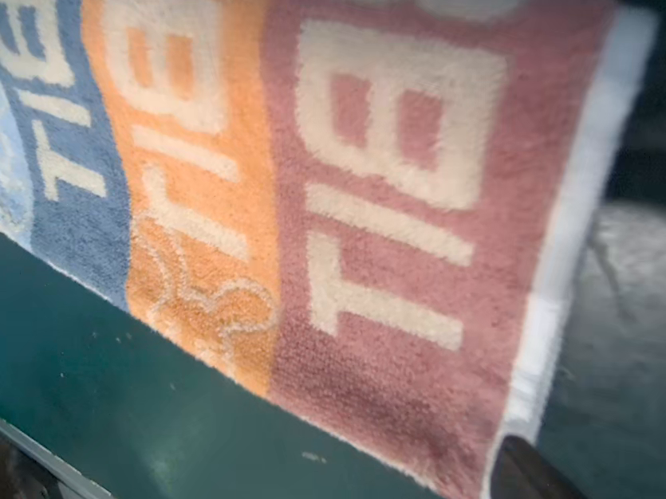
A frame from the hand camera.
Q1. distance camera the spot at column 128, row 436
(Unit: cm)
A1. 30.9 cm

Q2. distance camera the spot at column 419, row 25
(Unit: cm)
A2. 10.3 cm

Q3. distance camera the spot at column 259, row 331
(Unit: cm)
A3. 16.6 cm

